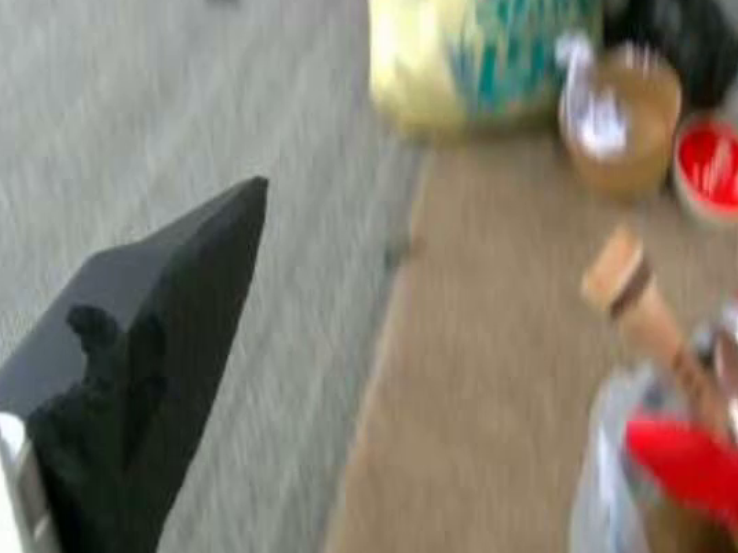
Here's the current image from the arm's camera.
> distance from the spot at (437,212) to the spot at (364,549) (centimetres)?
Around 31.6 centimetres, point to point.
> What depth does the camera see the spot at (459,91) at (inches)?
Its depth is about 30.0 inches.
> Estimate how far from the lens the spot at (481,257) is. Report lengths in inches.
About 27.4 inches from the camera.
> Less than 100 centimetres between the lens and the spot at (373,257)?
Yes.
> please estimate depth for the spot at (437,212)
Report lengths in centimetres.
It's 73.9 centimetres away.
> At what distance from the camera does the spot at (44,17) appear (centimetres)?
It's roughly 96.7 centimetres from the lens.
